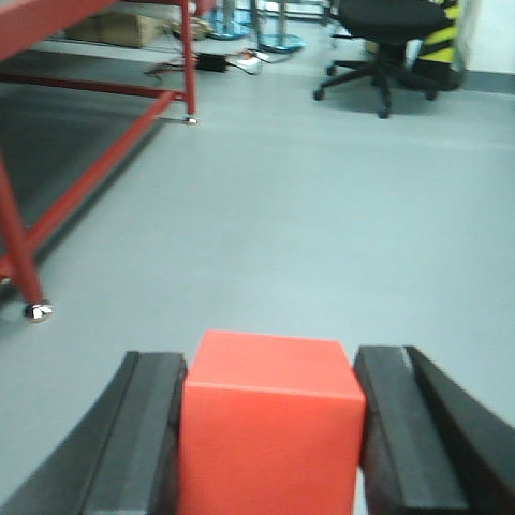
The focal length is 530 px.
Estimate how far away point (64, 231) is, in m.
1.842
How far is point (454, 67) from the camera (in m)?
3.041
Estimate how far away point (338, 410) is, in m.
0.096
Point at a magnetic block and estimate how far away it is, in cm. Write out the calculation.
Position in the image: (269, 424)
Opposite edges: (179, 421), (362, 434)
Size in pixels = sqrt((362 - 179)^2 + (434 - 421)^2) = 183 px
Actual size: about 3.4 cm
Distance = focal length * actual size / size in pixels = 530 * 3.4 / 183 = 9.8 cm
